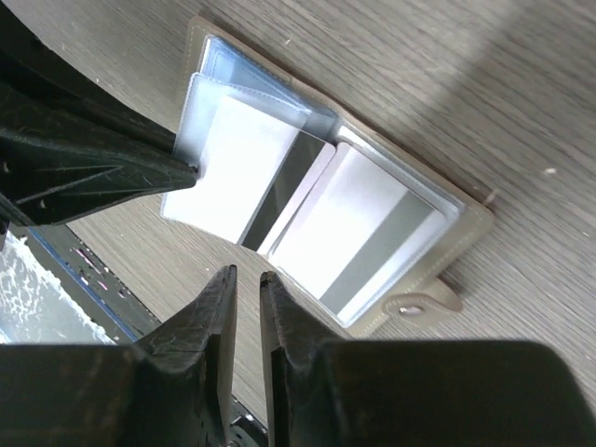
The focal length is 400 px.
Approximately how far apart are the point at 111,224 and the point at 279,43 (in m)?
0.22

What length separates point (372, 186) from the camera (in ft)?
0.57

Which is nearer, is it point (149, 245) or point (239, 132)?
point (239, 132)

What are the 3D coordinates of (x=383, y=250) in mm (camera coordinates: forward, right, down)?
(185, 37, 12)

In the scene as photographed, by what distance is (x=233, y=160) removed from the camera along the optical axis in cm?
19.7

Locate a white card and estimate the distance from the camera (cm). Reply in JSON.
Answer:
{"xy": [242, 178], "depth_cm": 20.2}

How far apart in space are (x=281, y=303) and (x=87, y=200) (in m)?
0.13

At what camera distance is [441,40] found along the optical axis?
5.82 inches

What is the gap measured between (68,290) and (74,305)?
0.02 metres

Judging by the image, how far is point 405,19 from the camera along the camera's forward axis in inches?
5.90

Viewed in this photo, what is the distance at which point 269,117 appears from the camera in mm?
180

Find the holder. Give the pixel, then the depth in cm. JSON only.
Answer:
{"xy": [470, 227], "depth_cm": 17.1}

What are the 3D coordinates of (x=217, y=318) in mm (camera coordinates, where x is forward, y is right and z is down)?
(94, -19, 23)

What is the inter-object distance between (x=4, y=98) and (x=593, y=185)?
201 millimetres

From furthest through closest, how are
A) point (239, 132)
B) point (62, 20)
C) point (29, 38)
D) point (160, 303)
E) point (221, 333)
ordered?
point (160, 303) > point (62, 20) > point (239, 132) > point (29, 38) > point (221, 333)

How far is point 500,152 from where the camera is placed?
0.509ft

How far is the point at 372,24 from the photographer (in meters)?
0.16

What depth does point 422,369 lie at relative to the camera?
0.111 ft
